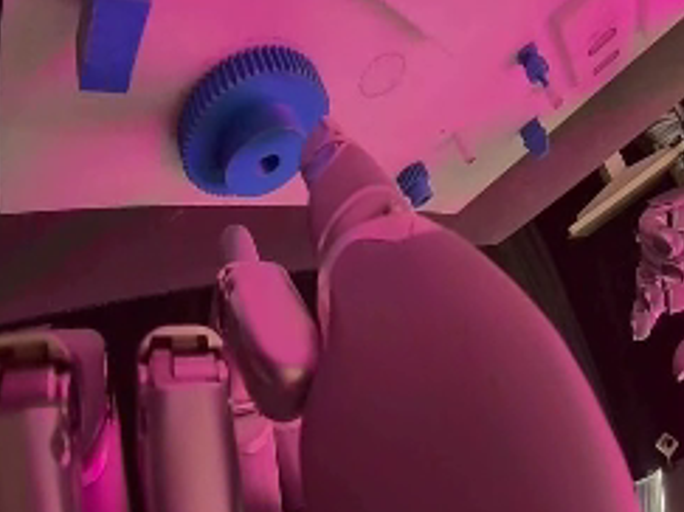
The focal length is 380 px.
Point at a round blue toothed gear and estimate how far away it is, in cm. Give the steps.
Location: (254, 119)
Endpoints: (211, 192), (285, 50)
Size in pixels = sqrt((285 - 211)^2 + (192 - 50)^2) = 160 px
Actual size ≈ 5.1 cm
Depth = focal length * actual size / size in pixels = 380 * 5.1 / 160 = 12.1 cm
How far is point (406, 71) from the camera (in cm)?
16.3
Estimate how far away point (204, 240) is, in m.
0.209
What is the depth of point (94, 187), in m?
0.129
